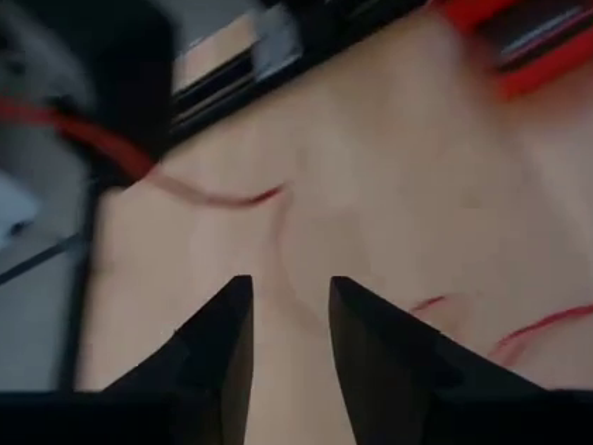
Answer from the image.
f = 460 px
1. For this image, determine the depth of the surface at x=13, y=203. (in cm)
222.3cm.
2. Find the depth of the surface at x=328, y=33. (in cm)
48.2cm.
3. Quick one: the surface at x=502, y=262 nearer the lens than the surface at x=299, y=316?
Yes.
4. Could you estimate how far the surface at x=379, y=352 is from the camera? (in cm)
7.6cm.
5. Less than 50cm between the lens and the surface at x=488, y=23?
Yes.
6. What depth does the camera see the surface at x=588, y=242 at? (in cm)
30.1cm.
